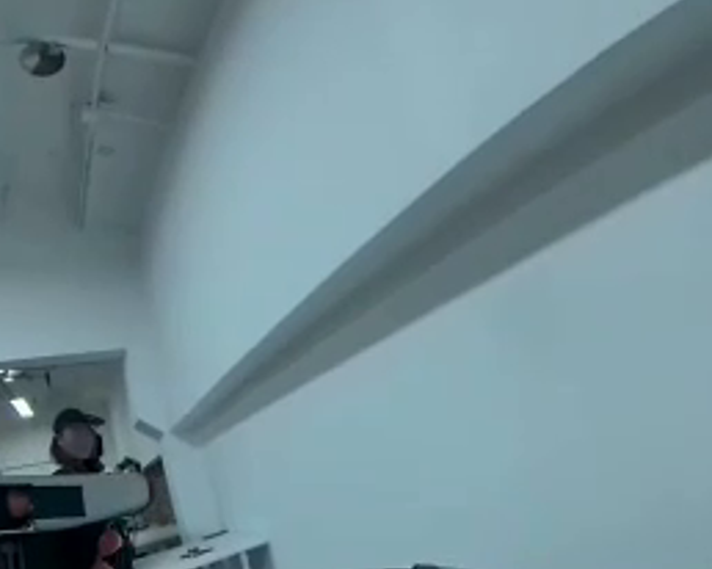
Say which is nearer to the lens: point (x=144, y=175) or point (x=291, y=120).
point (x=291, y=120)
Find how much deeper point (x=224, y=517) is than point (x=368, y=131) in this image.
140.5 centimeters
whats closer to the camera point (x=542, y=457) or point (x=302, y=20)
point (x=542, y=457)
